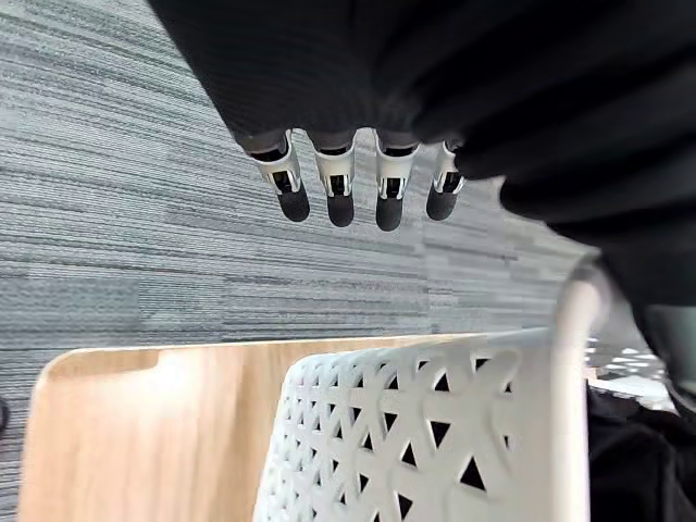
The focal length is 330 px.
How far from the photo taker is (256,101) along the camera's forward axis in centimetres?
7.1

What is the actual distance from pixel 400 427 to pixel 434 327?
0.740 meters

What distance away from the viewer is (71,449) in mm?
152

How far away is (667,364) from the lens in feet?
0.226

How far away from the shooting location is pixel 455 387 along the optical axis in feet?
0.243

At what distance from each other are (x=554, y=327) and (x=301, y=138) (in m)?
0.734

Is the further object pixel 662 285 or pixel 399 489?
pixel 399 489

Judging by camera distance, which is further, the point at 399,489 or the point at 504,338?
the point at 399,489

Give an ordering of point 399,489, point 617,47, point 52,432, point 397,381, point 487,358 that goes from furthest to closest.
point 52,432 > point 397,381 > point 399,489 > point 487,358 > point 617,47

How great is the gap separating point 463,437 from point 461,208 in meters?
0.922

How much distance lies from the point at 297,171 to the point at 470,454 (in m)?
0.124

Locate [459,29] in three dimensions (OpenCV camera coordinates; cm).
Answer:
(1.4, -3.3, 4.6)

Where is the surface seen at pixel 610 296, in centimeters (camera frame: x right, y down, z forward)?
(4.9, 0.5, 6.3)

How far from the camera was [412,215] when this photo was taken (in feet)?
2.733

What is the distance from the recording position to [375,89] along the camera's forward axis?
0.202 feet

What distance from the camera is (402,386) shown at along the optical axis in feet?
0.349

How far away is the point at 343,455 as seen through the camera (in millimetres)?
122

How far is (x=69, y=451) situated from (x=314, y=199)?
0.602 meters

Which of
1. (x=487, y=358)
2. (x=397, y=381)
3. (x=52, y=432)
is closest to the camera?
(x=487, y=358)

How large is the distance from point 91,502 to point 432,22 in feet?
0.731

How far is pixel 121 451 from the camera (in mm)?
166

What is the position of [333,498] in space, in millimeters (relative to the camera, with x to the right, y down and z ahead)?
(-8, 81, 117)

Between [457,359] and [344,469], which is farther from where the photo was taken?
[344,469]
